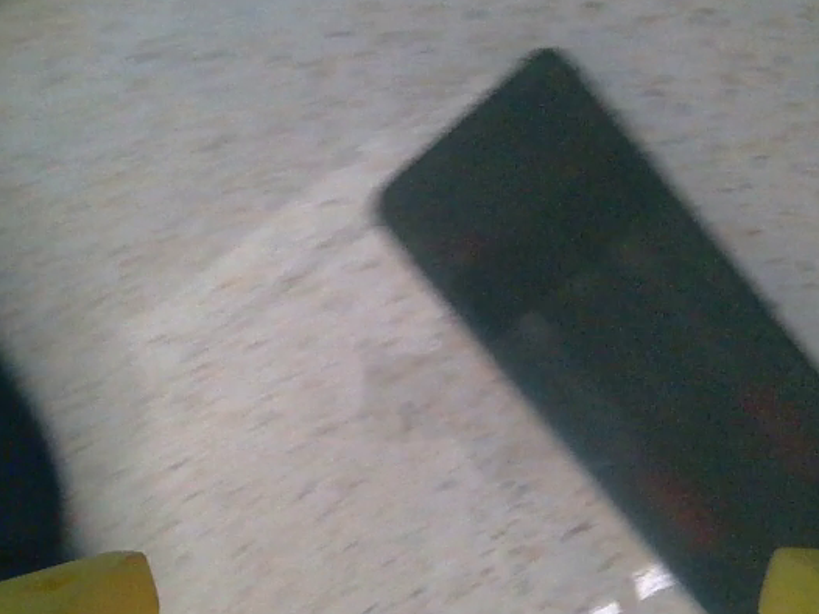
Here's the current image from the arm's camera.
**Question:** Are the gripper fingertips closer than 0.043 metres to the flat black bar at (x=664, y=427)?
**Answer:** no

